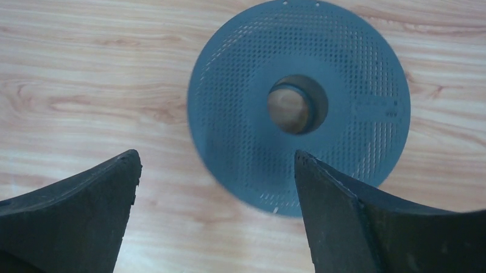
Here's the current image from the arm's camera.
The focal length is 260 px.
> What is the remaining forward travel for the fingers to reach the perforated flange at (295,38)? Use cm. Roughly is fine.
13cm
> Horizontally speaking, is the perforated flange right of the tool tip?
yes
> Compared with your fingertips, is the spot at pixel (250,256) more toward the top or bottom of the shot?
bottom
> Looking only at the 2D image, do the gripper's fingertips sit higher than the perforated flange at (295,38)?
no
